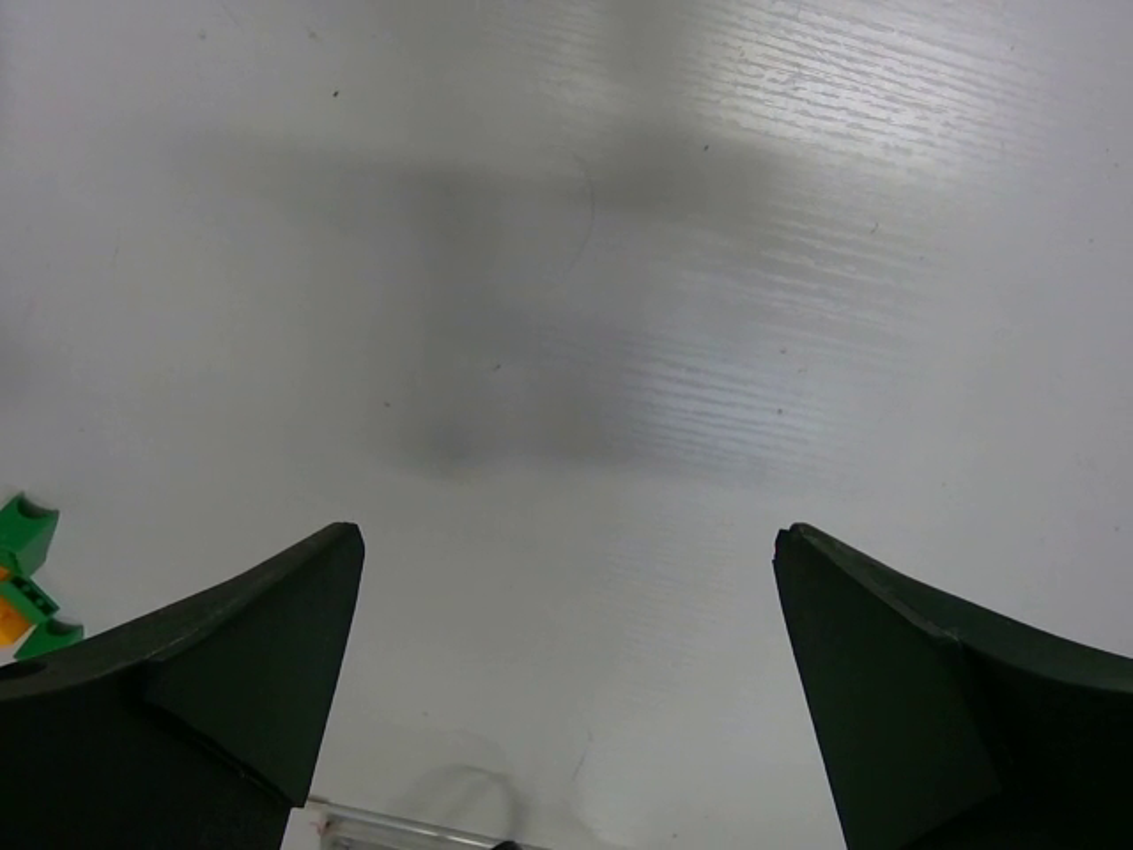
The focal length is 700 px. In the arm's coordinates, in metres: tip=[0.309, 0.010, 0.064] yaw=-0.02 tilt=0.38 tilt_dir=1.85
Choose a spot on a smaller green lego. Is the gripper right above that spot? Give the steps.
Smaller green lego: pixel (29, 523)
Where the gripper would land: (599, 378)
Offset right in the picture ≈ -0.219 m
Offset up in the picture ≈ -0.066 m
Picture right, in the arm's axes = (cos(yaw), sin(yaw)) = (cos(-0.02), sin(-0.02)) = (1.000, -0.020)
Picture up, in the arm's axes = (-sin(yaw), cos(yaw)) = (0.020, 1.000)
Move = offset right × picture right + offset up × picture up = -0.219 × (1.000, -0.020) + (-0.066) × (0.020, 1.000) = (-0.220, -0.062) m
Target = tip + move = (0.309, 0.010) + (-0.220, -0.062) = (0.089, -0.052) m
Distance to move = √((-0.220)² + (-0.062)²) = 0.229 m
Lined up (within 0.02 m)? 0.229 ≥ 0.02, so no
